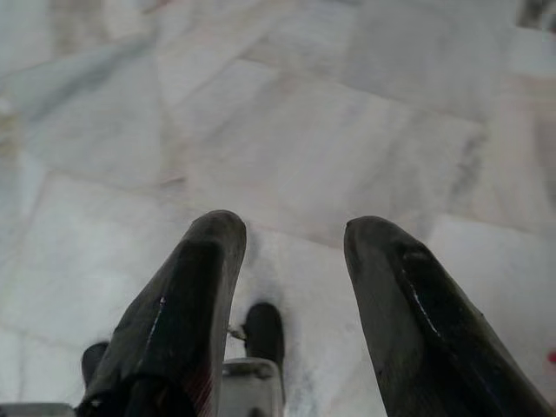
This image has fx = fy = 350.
Which is the closer of the two, point x=172, y=25 or point x=468, y=168?
(A) point x=468, y=168
(B) point x=172, y=25
Answer: (A)
Find the depth of point x=203, y=203.
(A) 1263 millimetres
(B) 690 millimetres
Answer: (B)
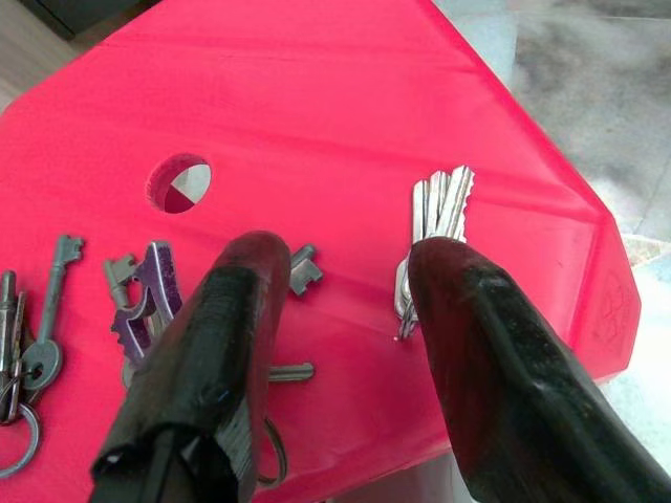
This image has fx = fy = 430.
Which is the closer of the two, point x=568, y=136 or point x=42, y=221?
(A) point x=42, y=221
(B) point x=568, y=136
Answer: (A)
Find the depth of point x=529, y=68.
(A) 3060 millimetres
(B) 1398 millimetres
(C) 639 millimetres
Answer: (C)
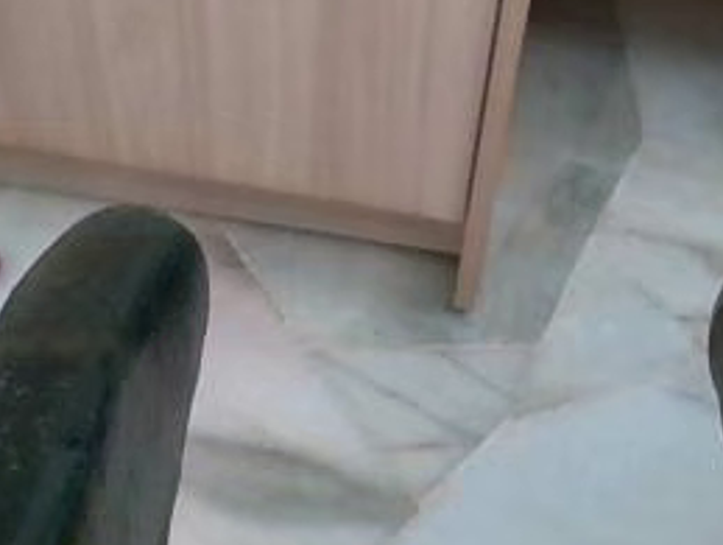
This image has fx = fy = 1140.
Which is the closer of the two, point x=690, y=146 or point x=481, y=180?
(A) point x=481, y=180
(B) point x=690, y=146
Answer: (A)
Find the depth of point x=562, y=135.
(A) 625 millimetres
(B) 1004 millimetres
Answer: (B)
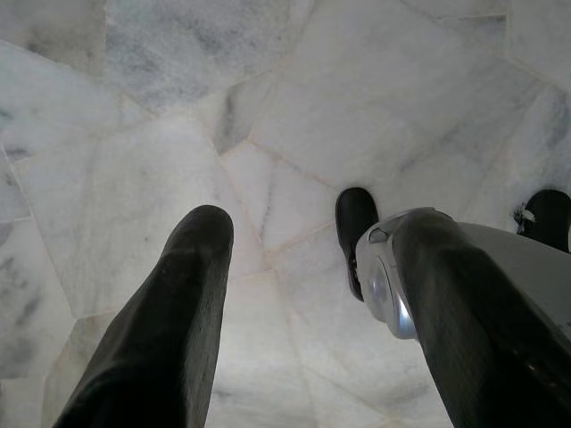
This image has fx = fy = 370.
Find the depth of point x=514, y=38.
(A) 575 millimetres
(B) 862 millimetres
Answer: (A)
